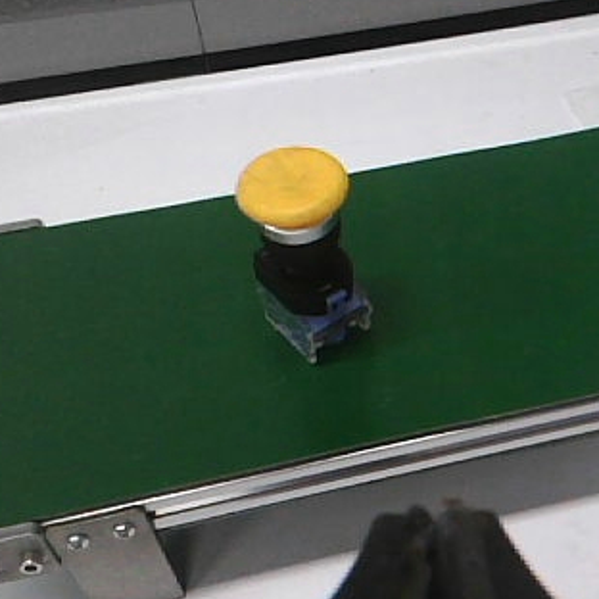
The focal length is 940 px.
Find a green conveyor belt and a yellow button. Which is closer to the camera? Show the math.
Green conveyor belt: pixel (41, 373), depth ≈ 36.0 cm
Yellow button: pixel (292, 189), depth ≈ 30.6 cm
Compare the depths: 30.6 < 36.0
Closer: yellow button
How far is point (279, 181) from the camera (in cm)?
30.9
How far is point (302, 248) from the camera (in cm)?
31.7
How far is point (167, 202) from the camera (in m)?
0.524
